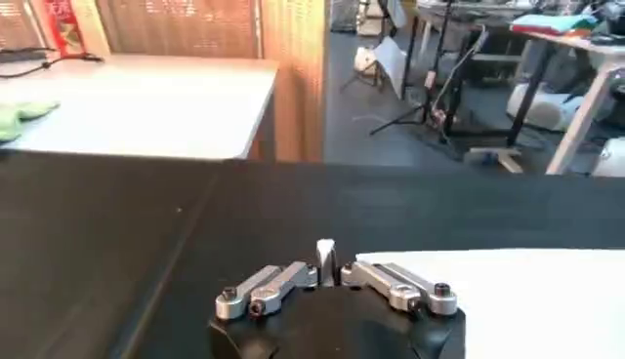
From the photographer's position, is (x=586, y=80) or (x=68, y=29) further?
(x=586, y=80)

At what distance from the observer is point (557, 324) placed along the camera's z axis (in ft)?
0.843

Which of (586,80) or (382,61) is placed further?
(382,61)

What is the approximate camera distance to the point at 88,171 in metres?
0.429

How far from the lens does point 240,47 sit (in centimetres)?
113.8

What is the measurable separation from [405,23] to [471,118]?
4.691 feet

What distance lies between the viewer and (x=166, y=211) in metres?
0.367

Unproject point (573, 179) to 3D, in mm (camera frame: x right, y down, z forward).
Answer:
(363, -1, 440)

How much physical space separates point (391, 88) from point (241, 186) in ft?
10.695

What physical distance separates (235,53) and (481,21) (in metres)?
1.651

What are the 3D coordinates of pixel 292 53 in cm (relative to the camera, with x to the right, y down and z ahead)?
(-5.0, -36.5, 92.7)

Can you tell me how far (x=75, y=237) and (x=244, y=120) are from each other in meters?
0.325

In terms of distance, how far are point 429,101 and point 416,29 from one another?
1396mm

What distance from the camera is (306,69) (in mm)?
875

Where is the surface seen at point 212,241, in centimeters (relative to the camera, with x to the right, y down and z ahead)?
(-10.0, 6.3, 33.0)

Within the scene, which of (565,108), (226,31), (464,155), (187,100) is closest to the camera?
(187,100)

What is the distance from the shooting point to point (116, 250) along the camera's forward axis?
1.040 feet

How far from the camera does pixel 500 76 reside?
11.909ft

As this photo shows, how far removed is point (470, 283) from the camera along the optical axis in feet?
0.907

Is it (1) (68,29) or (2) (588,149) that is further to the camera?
(2) (588,149)

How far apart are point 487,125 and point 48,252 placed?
2.987m

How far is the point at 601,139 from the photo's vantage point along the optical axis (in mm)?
2480

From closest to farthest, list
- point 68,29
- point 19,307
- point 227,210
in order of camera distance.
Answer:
point 19,307 → point 227,210 → point 68,29
